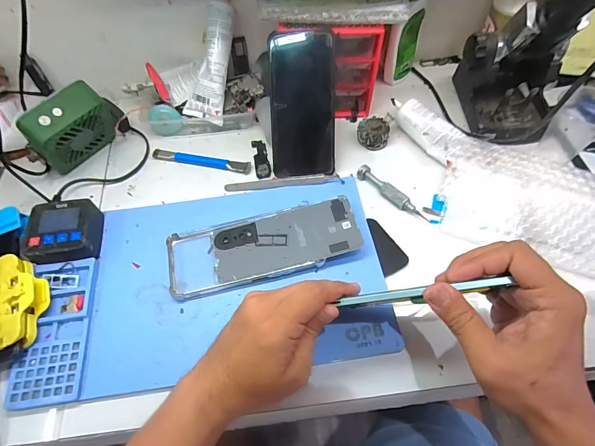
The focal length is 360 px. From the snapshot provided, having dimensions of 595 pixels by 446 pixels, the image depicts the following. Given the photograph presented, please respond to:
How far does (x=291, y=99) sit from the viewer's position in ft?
1.459

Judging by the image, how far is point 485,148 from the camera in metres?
0.449

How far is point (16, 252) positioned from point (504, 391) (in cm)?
46.8

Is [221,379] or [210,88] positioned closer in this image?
[221,379]

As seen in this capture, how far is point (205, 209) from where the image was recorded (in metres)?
0.442

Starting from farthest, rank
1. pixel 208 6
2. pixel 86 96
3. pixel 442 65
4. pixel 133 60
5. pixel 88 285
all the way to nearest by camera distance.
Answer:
pixel 442 65, pixel 133 60, pixel 208 6, pixel 86 96, pixel 88 285

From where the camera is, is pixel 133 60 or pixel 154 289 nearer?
pixel 154 289

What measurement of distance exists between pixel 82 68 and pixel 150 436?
51.7cm

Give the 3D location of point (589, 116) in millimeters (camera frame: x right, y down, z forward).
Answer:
(379, -136, 492)

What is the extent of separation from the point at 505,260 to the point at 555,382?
8.0cm

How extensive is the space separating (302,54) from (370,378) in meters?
0.365

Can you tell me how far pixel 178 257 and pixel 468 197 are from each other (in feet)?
1.106

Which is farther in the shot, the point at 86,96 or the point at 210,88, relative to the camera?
the point at 210,88

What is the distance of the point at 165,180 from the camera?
48.0cm

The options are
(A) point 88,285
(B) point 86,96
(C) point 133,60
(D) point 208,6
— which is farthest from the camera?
(C) point 133,60

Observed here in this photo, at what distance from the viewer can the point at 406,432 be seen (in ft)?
1.547

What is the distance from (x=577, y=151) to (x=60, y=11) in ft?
2.247

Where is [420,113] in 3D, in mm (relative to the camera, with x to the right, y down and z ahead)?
(157, -138, 479)

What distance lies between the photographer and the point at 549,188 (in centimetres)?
40.1

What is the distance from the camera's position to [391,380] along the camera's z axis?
1.074ft

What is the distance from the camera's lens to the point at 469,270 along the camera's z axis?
0.260 meters

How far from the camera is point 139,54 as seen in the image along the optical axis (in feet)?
1.743

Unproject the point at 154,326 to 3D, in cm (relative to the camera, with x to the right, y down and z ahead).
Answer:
(-14.6, 10.7, 35.3)
